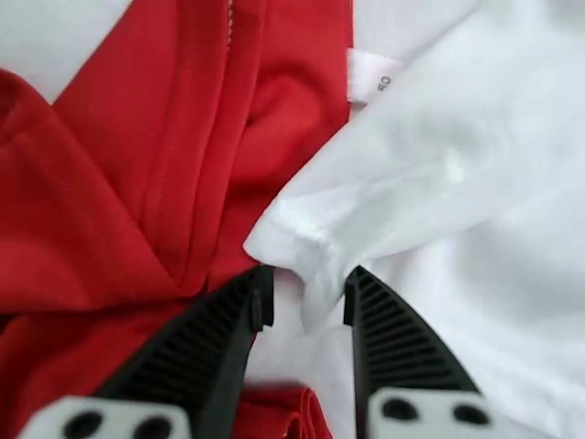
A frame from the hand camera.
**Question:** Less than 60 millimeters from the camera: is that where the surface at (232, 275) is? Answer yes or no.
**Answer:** No.

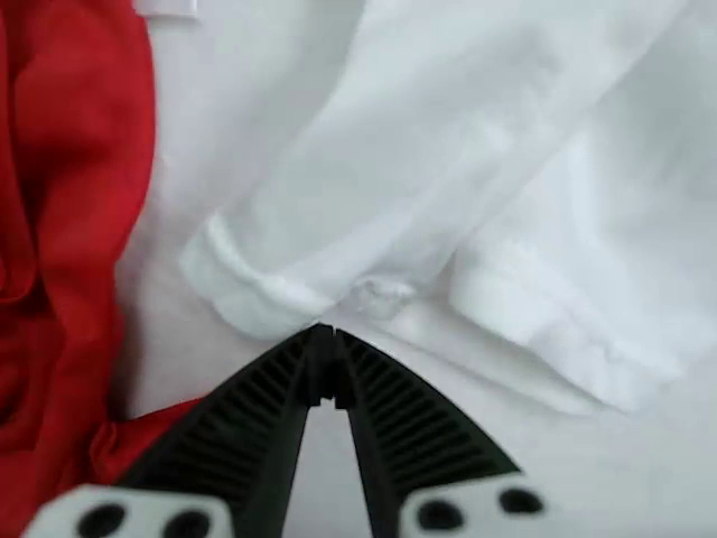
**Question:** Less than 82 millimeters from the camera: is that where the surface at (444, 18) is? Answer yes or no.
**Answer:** No.

